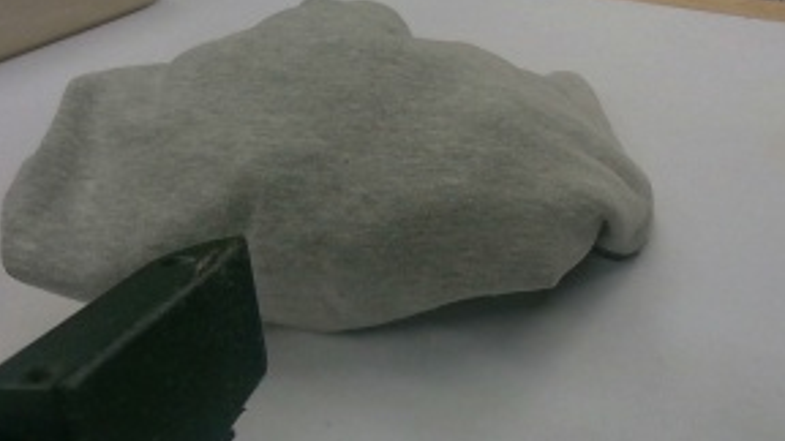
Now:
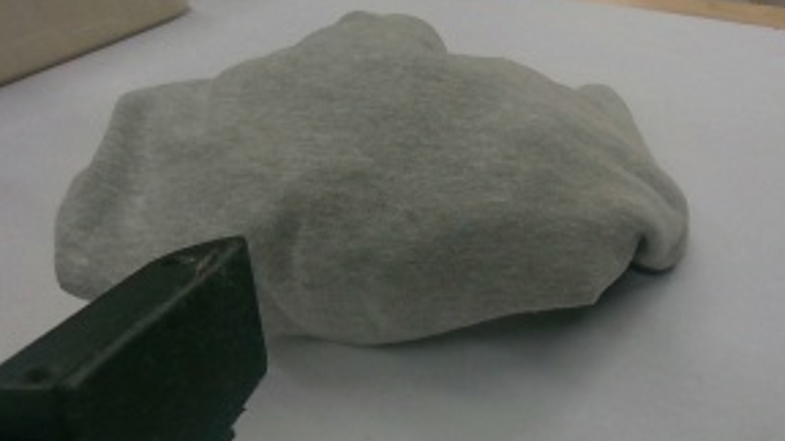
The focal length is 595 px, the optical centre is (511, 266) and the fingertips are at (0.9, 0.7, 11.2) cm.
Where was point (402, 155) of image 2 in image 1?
[357, 138]
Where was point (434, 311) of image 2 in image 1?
[393, 295]
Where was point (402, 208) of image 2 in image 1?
[357, 191]
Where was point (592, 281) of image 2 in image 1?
[552, 264]
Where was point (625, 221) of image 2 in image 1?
[585, 205]
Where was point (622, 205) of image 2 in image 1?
[582, 188]
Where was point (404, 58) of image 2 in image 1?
[360, 41]
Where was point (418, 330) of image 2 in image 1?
[378, 315]
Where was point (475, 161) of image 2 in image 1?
[431, 144]
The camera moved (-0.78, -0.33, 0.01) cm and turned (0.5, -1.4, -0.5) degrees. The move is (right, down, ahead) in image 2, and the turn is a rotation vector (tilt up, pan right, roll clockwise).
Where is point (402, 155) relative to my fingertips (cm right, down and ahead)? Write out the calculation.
In image 1: (357, 138)
Lens distortion: small
Corrected for the turn = (357, 138) rotated by (-0.5, 1.4, 0.5) degrees = (374, 143)
Shift in x = 374 − 402 = -28 px
Pixels from centre = 374 − 511 = -137 px
Depth = (focal length × move right − pixels from centre × move ahead) / shift = (595 × (-0.78) − (-137) × 0.01) / (-28) = (-464.1 − (-1.37)) / (-28) = -462.73 / (-28) = 16.5 cm
Right of the camera = (x − centre x) × depth / focal length = (402 − 511) × 16.5 / 595 = -3.0 cm
Down from the camera = (y − centre y) × depth / focal length = (155 − 266) × 16.5 / 595 = -3.1 cm
Offset = (right, down, depth) − fingertips = (-3.0, -3.1, 16.5) − (0.9, 0.7, 11.2) = (-3.9, -3.8, 5.3) cm
If I closed now, would that point be between the fingertips? no
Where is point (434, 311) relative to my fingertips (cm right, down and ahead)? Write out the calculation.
In image 1: (393, 295)
Lens distortion: small
Corrected for the turn = (393, 295) rotated by (-0.5, 1.4, 0.5) degrees = (408, 299)
Shift in x = 408 − 434 = -26 px
Pixels from centre = 408 − 511 = -103 px
Depth = (focal length × move right − pixels from centre × move ahead) / shift = (595 × (-0.78) − (-103) × 0.01) / (-26) = (-464.1 − (-1.03)) / (-26) = -463.07 / (-26) = 17.8 cm
Right of the camera = (x − centre x) × depth / focal length = (434 − 511) × 17.8 / 595 = -2.3 cm
Down from the camera = (y − centre y) × depth / focal length = (311 − 266) × 17.8 / 595 = 1.3 cm
Offset = (right, down, depth) − fingertips = (-2.3, 1.3, 17.8) − (0.9, 0.7, 11.2) = (-3.2, 0.6, 6.6) cm
If I closed now, would that point be between the fingertips? no
